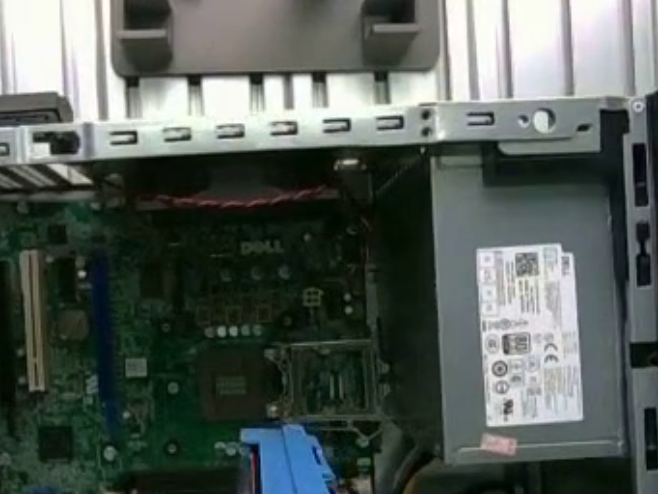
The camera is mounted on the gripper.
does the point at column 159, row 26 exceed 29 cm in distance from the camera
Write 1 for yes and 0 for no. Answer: 1
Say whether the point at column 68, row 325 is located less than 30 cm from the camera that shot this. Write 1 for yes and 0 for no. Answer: 0
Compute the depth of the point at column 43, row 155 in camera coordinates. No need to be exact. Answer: ~31 cm
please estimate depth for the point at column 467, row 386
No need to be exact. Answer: ~34 cm
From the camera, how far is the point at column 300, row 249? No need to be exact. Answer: ~47 cm
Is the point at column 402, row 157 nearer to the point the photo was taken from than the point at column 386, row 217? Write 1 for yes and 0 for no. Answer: 1
